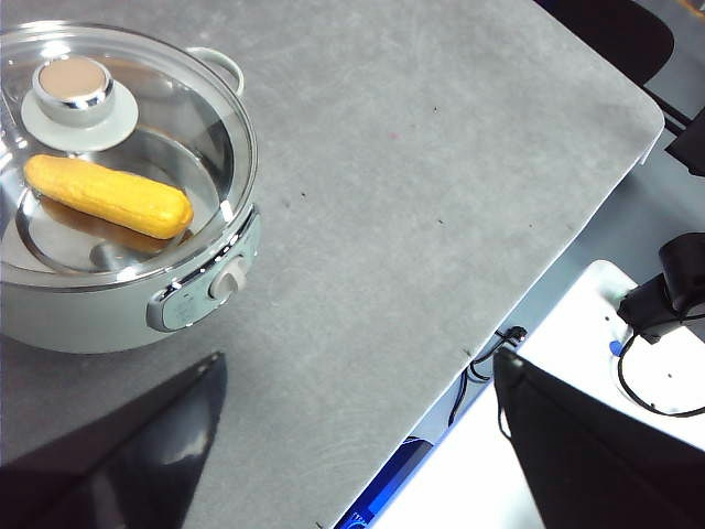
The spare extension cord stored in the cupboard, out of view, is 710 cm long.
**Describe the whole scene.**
A pale electric pot with a clear lid stands on a grey tabletop, and a long yellow item is seen at the lid. Two dark gripper fingers reach in from the bottom of the picture. Beyond the table's edge there are black cables, a white surface and some dark equipment.

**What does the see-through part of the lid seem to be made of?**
It seems to be made of clear glass.

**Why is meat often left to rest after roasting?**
Resting lets the meat hold on to more of its juices when it is cut.

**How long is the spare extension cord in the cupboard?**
The spare extension cord is 710 cm long.

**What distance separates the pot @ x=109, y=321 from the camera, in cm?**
Roughly 35.3 centimeters

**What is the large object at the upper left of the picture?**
An electric cooking pot

